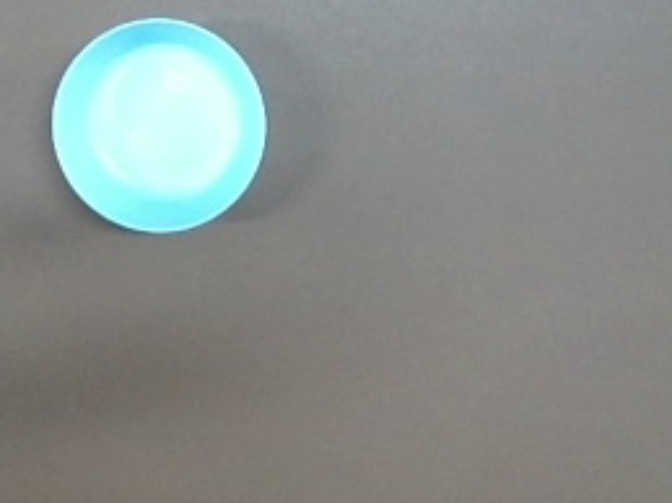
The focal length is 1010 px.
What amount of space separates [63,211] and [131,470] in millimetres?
173

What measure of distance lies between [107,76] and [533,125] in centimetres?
25.6

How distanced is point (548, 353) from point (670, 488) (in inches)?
4.74

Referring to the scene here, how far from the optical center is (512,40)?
1.991ft

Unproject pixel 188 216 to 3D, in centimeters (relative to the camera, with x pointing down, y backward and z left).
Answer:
(-2.1, -57.9, 8.7)

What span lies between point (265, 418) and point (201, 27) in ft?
0.809

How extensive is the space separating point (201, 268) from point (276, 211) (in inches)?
2.30

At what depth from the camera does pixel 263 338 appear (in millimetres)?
628

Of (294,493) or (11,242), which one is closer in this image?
(11,242)

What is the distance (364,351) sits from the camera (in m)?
0.636

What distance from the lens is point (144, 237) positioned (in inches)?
24.02

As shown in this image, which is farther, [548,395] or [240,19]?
[548,395]

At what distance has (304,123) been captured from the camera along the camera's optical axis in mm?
606

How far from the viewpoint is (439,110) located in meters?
0.611

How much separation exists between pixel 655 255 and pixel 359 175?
7.39 inches

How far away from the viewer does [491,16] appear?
60.3 centimetres

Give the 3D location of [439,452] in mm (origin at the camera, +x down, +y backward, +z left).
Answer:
(127, -652, -64)

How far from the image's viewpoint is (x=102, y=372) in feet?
2.046

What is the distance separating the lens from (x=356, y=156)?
612 mm

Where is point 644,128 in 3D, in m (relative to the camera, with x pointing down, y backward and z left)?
(-0.074, -0.624, -0.182)
